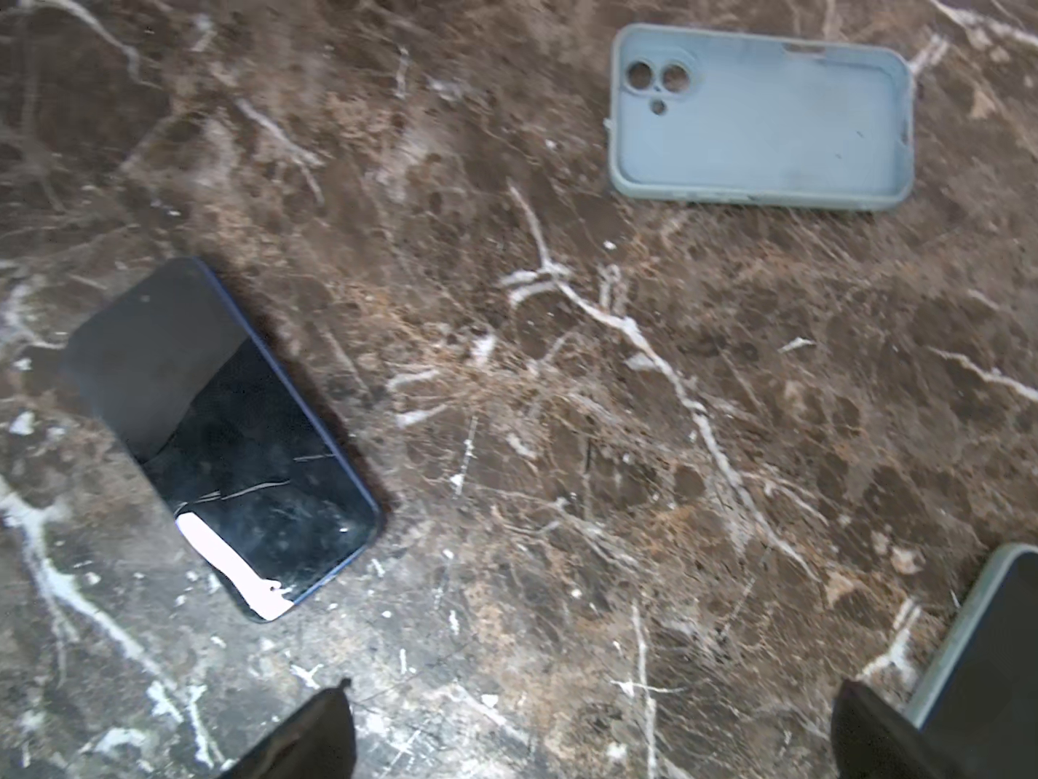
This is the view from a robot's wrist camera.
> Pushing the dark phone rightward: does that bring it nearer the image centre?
yes
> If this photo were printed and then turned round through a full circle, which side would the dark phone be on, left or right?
left
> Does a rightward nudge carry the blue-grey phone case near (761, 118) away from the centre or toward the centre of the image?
away from the centre
